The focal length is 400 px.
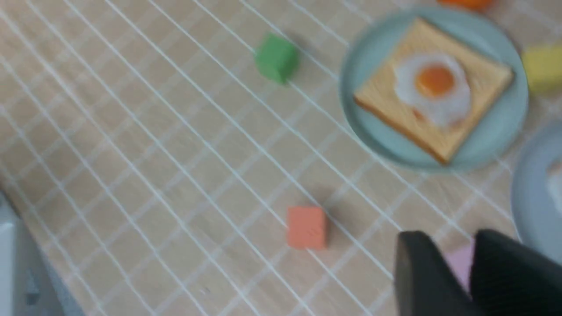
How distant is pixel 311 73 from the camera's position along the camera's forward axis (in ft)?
1.529

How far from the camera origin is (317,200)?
0.419m

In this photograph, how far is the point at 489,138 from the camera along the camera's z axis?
1.325 ft

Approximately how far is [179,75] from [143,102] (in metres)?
0.054

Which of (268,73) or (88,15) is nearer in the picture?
(268,73)

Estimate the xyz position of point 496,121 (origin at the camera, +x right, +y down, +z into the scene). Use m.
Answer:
(0.211, -0.045, 0.409)

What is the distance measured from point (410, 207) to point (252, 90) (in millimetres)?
223

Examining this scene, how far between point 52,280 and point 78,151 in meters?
0.156

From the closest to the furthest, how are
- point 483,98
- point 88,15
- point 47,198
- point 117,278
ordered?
point 483,98 < point 117,278 < point 47,198 < point 88,15

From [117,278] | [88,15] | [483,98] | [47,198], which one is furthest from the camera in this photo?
[88,15]

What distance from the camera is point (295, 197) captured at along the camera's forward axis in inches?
16.69

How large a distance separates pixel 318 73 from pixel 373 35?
0.074 meters

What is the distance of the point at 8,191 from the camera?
1.575 ft

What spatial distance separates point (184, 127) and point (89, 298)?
0.693 feet

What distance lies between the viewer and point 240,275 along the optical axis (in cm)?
40.8

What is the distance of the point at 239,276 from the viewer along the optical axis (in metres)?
0.408

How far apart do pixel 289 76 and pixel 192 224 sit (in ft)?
0.661

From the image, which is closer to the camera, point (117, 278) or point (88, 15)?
point (117, 278)

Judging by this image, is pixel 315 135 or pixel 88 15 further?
pixel 88 15

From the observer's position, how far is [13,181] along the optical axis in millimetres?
483

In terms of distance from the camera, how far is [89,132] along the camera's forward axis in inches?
19.25

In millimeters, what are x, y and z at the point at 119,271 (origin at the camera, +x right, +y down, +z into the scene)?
(-182, 114, 429)

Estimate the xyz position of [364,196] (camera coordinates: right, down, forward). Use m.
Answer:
(0.077, 0.032, 0.413)
